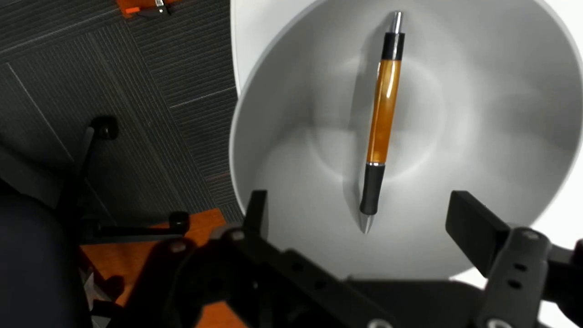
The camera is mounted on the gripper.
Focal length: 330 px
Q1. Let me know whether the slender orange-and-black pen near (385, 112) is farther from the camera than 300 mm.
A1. no

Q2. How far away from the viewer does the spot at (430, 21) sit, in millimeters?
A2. Maybe 182 mm.

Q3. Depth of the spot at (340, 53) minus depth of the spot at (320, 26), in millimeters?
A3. About 39 mm.

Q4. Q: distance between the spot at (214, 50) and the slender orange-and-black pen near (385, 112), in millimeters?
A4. 807 mm or so.

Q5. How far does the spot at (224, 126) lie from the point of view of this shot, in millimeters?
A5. Approximately 1006 mm.

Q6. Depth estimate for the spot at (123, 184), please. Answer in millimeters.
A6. 1103 mm from the camera.

